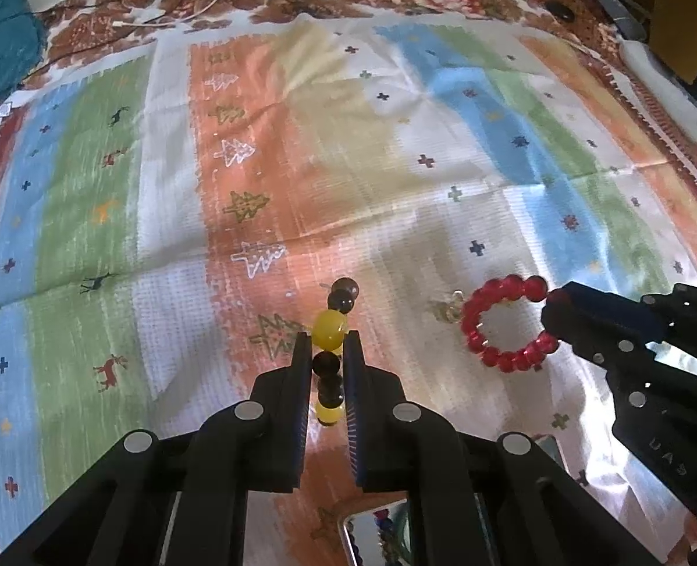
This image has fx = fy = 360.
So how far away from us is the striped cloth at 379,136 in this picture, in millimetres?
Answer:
Approximately 365mm.
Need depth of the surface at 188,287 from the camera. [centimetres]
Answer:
Approximately 25.9cm.
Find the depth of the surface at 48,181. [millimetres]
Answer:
Approximately 294mm.
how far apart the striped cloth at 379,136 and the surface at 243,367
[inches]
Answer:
Approximately 10.8in.
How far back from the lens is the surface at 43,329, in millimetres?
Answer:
Approximately 227mm.
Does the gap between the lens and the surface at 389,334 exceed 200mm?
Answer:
Yes.
